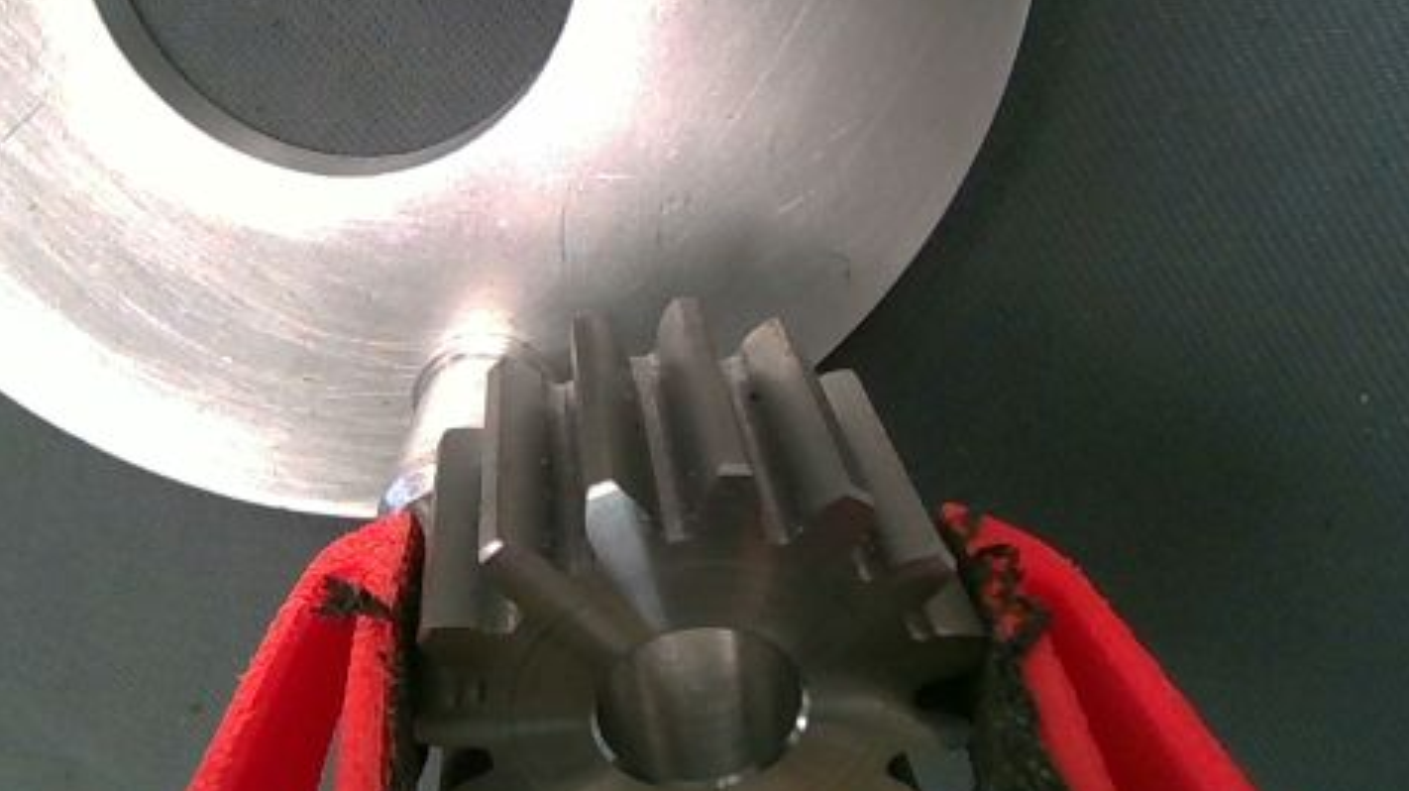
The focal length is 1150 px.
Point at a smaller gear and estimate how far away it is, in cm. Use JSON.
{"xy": [694, 611], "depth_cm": 7.9}
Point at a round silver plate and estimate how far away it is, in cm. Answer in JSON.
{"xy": [753, 120], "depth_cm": 12.3}
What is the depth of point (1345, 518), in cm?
14.4
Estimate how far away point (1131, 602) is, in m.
0.151
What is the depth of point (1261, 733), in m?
0.158
